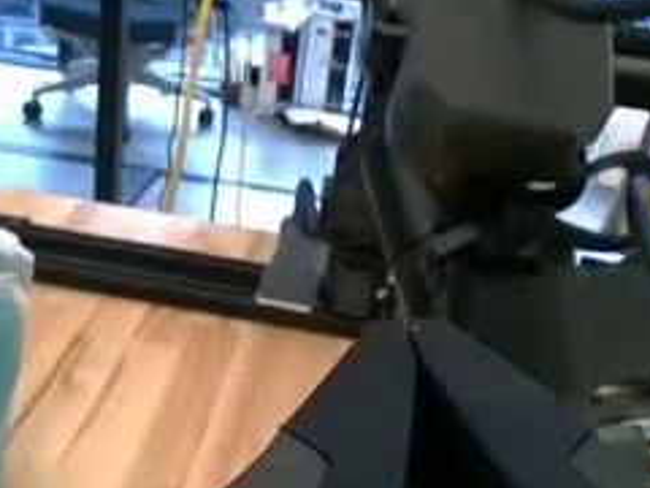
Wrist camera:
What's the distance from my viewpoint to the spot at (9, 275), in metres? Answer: 0.470 metres
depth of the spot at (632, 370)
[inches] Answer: 10.0 inches
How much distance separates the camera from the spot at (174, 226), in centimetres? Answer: 90.8 centimetres
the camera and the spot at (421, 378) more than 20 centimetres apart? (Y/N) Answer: N
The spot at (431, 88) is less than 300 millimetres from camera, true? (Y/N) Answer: Y
